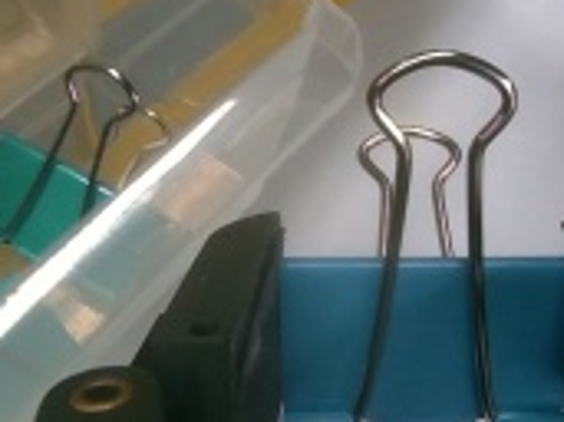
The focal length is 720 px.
Find a blue binder clip and give the pixel. -> 384,328
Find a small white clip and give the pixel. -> I can't answer that: there isn't a small white clip in the photo.
